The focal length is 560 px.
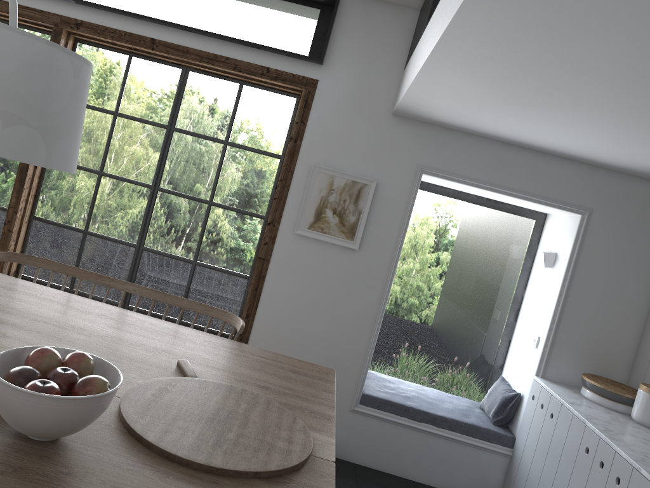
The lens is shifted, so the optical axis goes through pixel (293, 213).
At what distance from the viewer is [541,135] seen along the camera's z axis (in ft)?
10.2

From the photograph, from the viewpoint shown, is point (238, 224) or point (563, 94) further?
point (238, 224)

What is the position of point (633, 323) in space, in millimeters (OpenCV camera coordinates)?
(2177, 701, 3582)

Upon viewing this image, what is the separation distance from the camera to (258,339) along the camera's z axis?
12.4 ft

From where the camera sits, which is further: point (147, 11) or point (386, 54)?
point (147, 11)

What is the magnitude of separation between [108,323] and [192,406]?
82 cm

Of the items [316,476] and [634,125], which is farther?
[634,125]

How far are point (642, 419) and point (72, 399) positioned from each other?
3.09 meters

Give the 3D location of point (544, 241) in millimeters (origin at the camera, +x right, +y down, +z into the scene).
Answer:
(1838, 203, 4094)

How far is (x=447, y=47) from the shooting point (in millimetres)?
2062

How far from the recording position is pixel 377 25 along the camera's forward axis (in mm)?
3671

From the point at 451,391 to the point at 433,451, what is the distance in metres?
0.67

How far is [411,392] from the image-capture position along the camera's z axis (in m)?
3.97

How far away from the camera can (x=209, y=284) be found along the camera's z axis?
3.93 m

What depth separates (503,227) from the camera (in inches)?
166

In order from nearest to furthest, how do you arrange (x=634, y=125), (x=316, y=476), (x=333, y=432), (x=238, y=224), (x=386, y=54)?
1. (x=316, y=476)
2. (x=333, y=432)
3. (x=634, y=125)
4. (x=386, y=54)
5. (x=238, y=224)

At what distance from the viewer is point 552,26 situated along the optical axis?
5.36ft

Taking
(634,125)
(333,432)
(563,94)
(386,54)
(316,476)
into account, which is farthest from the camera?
(386,54)

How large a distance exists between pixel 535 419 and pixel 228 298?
2.11 m

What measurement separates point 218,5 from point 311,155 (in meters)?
1.24

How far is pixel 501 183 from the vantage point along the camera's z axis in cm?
363

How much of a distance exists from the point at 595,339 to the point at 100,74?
12.4 feet

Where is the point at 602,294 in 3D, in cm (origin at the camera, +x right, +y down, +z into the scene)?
(198, 52, 359)
